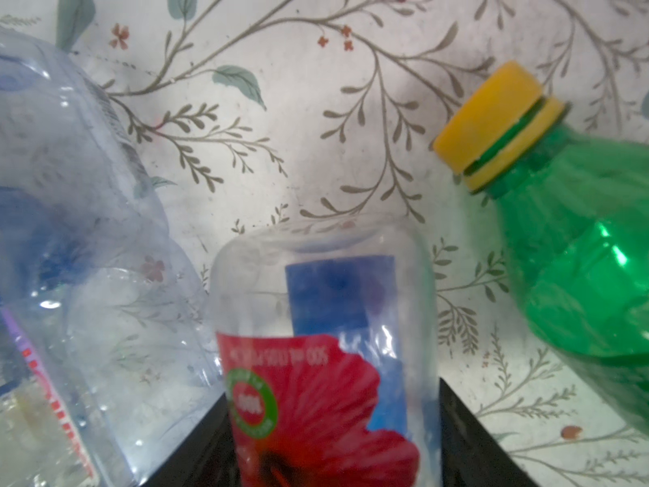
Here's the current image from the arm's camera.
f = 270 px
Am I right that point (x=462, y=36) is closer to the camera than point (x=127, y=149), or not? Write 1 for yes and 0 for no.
1

